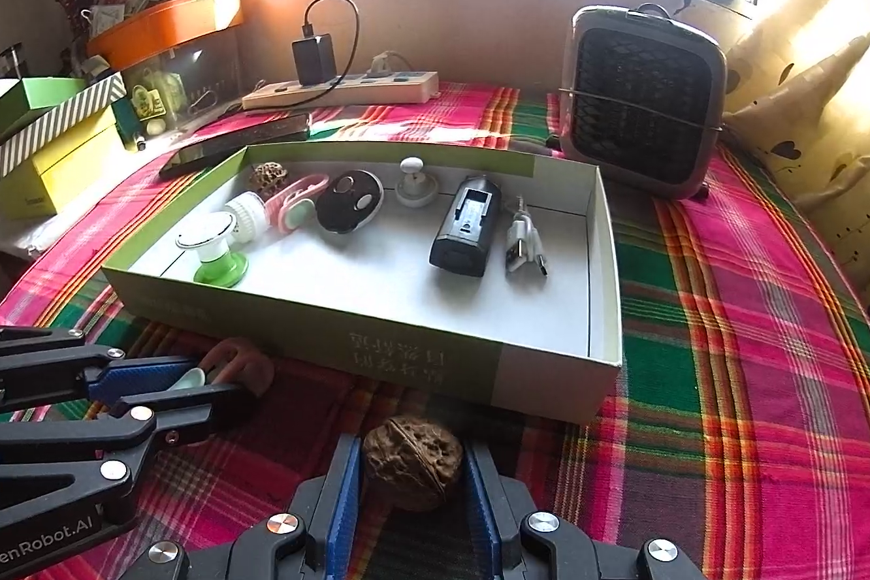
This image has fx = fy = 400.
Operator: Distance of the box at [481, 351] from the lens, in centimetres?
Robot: Approximately 12.0cm
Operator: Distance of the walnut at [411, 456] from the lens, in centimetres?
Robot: Approximately 10.7cm
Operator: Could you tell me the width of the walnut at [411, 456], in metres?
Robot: Approximately 0.029m
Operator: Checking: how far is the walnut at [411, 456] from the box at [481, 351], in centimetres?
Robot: Approximately 3.8cm
